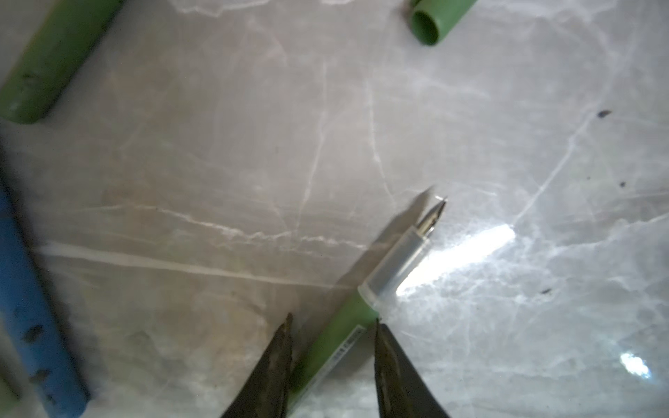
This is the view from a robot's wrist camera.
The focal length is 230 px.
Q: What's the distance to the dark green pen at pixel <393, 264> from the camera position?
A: Roughly 87 millimeters.
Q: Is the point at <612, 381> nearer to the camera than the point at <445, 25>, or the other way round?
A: The point at <445, 25>.
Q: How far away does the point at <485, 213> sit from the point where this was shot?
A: Roughly 92 millimeters.
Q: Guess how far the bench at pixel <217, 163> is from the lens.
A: Roughly 88 millimeters.
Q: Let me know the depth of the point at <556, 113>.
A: Roughly 87 millimeters.
